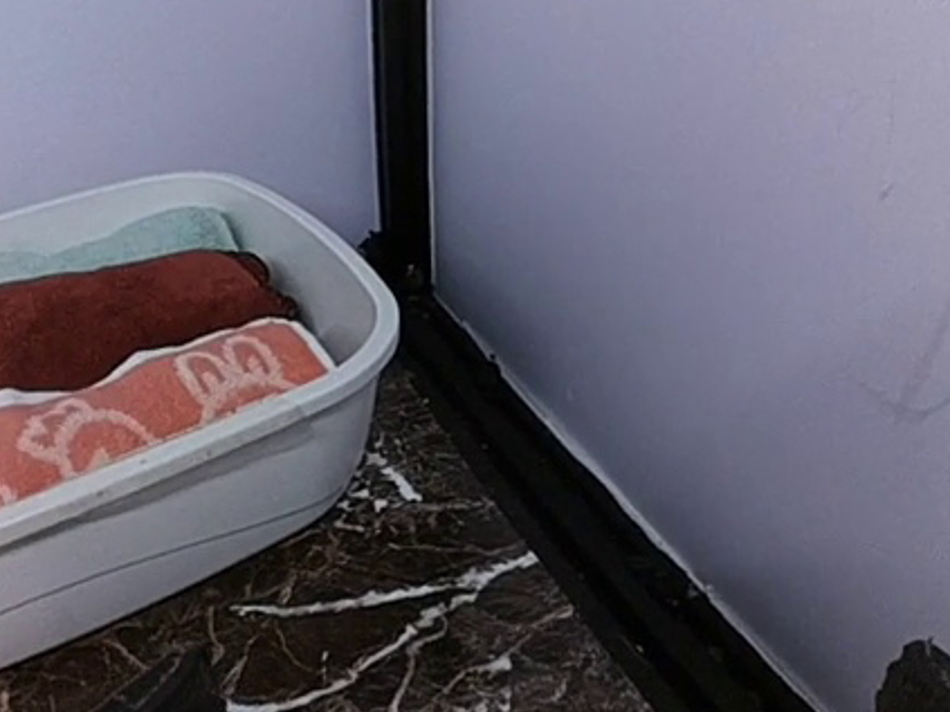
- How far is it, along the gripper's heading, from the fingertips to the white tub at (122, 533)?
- 0.097 metres.
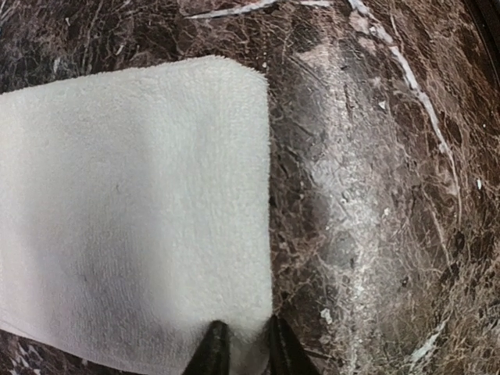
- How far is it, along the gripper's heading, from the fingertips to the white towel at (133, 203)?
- 0.019 metres.
